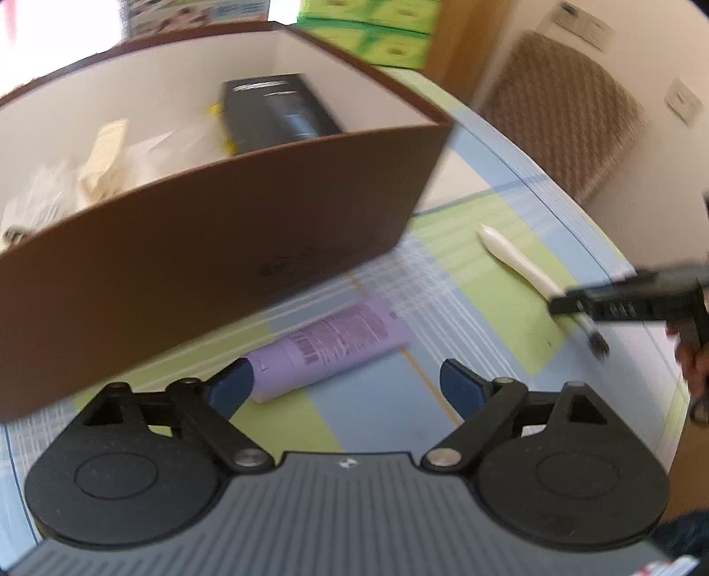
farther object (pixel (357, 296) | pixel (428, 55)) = Pixel (428, 55)
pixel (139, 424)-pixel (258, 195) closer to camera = Pixel (139, 424)
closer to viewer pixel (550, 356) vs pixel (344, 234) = Pixel (344, 234)
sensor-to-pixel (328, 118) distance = 257 mm
